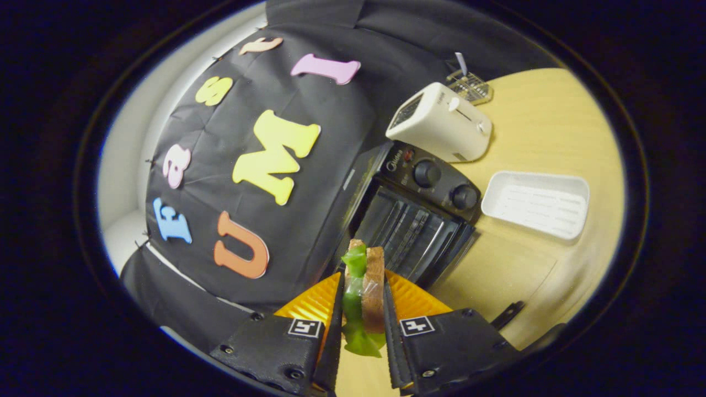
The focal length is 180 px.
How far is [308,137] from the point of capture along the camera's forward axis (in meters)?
0.627

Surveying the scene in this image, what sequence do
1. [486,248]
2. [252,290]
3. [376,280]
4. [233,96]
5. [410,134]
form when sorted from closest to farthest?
[376,280] → [486,248] → [410,134] → [233,96] → [252,290]

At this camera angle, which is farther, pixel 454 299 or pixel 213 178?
pixel 213 178

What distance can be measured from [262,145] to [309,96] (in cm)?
30.0

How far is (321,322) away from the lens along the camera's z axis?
0.063 m

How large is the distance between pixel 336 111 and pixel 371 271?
2.201 feet

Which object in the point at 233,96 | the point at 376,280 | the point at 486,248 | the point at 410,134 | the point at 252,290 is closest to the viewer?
the point at 376,280

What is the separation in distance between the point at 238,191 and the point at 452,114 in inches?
31.07

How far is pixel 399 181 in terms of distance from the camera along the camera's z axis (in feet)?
0.637

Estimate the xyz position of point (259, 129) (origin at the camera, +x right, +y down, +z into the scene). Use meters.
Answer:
(-0.401, -0.350, 0.602)

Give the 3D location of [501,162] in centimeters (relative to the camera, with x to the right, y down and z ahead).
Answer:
(28.8, -9.1, 25.0)

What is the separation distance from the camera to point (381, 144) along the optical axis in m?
0.640

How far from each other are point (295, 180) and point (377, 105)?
1.554ft

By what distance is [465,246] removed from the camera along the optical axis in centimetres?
26.0

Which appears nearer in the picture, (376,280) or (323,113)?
(376,280)

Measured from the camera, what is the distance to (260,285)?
708mm

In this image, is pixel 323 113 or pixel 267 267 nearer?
pixel 323 113

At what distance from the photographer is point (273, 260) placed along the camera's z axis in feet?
2.291

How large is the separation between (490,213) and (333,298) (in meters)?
0.266

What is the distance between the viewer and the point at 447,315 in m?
0.060

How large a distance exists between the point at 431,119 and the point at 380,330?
1.133 feet

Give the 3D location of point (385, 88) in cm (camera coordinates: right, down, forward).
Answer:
(12.6, -54.3, 58.4)

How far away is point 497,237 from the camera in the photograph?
0.208 m
